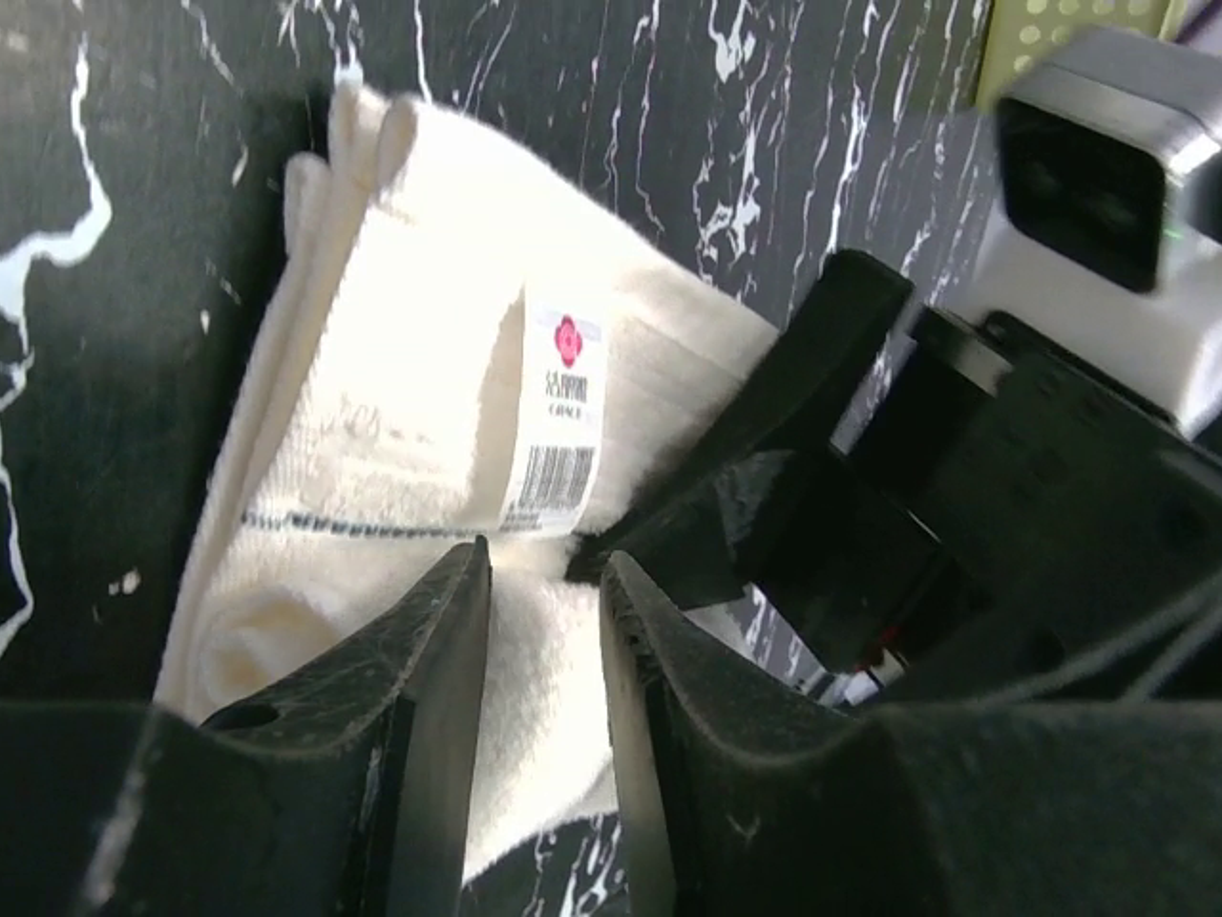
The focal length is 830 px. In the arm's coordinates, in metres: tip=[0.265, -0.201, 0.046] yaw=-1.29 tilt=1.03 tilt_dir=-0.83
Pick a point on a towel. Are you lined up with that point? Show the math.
Towel: at (443, 237)
Going straight down, the gripper lands at: (485, 548)
Error right in the picture ≈ -0.002 m
Error up in the picture ≈ 0.058 m
Picture right, in the arm's axes = (cos(yaw), sin(yaw)) = (cos(-1.29), sin(-1.29)) = (0.277, -0.961)
Picture up, in the arm's axes = (-sin(yaw), cos(yaw)) = (0.961, 0.277)
Move = error right × picture right + error up × picture up = -0.002 × (0.277, -0.961) + 0.058 × (0.961, 0.277) = (0.055, 0.018) m
New position = tip + move = (0.265, -0.201) + (0.055, 0.018) = (0.320, -0.183) m
Length of the move = √(0.055² + 0.018²) = 0.058 m
Lined up (within 0.02 m)? 0.058 ≥ 0.02, so no
